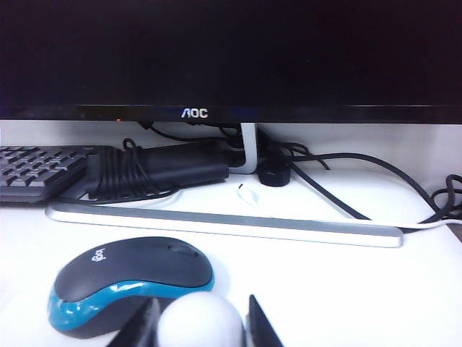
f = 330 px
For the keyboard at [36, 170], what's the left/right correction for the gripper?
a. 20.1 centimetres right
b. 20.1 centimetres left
b

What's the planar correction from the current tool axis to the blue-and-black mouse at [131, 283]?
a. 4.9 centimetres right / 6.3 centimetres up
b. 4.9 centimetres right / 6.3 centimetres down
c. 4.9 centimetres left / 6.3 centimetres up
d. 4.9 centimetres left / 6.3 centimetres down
d

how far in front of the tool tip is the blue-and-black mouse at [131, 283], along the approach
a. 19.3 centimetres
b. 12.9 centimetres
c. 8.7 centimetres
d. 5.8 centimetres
d

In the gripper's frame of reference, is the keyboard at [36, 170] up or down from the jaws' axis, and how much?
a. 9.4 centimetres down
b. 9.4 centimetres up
a

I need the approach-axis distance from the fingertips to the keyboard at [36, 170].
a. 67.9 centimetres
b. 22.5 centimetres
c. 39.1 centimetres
b

